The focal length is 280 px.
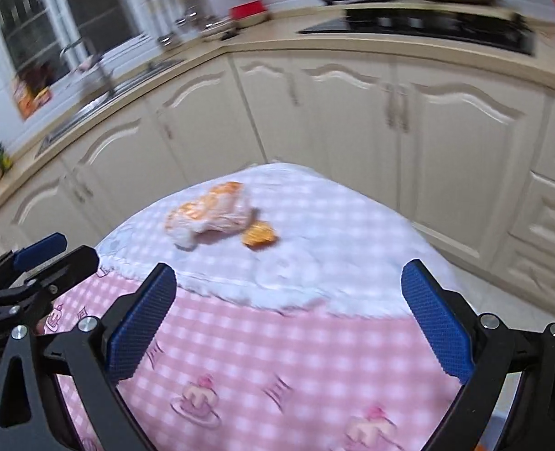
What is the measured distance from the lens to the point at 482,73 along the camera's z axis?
0.417 m

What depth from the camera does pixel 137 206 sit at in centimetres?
115.5

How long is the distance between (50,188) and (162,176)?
521 mm

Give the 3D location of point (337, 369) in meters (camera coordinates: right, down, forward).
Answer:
(0.049, 0.124, 0.215)

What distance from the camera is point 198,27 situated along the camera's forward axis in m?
1.384

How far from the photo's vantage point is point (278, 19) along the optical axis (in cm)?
132.6

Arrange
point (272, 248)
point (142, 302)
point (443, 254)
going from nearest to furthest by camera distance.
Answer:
point (142, 302) < point (272, 248) < point (443, 254)

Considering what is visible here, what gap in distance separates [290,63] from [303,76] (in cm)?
6.9

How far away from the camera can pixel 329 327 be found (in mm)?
245

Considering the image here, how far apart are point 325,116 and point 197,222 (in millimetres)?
744

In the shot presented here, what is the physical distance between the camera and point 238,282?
0.305 m

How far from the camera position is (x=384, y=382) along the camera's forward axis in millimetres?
194

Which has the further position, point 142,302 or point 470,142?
point 470,142

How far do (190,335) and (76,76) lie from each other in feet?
5.424

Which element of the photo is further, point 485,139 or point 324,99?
point 324,99

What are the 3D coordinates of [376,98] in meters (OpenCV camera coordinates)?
(0.282, -0.354, 0.704)

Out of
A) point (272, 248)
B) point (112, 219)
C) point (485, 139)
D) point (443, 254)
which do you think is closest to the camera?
point (272, 248)

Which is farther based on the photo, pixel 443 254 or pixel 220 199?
pixel 443 254

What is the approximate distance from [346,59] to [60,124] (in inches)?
57.34

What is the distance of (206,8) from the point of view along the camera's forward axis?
1.345 m

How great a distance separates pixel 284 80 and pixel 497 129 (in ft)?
2.487

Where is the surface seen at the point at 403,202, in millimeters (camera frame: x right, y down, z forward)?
(443, -72, 925)

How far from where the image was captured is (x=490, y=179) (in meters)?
0.576
